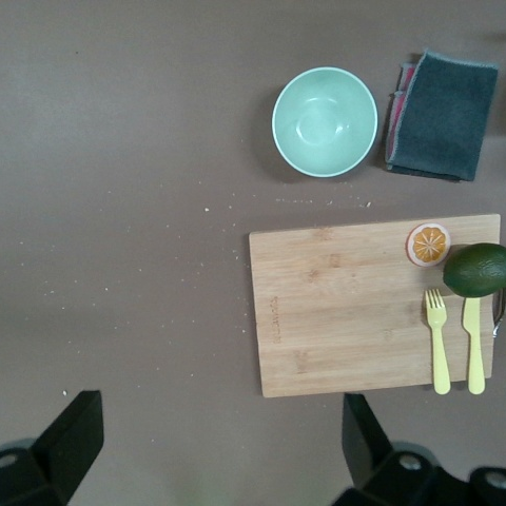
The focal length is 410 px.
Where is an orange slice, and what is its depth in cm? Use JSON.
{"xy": [427, 245], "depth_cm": 53.2}
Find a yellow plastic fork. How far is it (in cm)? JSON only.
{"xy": [436, 315], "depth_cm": 54.5}
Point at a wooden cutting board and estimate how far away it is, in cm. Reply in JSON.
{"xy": [338, 290], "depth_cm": 54.8}
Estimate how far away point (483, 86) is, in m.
0.49
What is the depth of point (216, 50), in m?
0.50
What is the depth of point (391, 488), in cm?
9.5
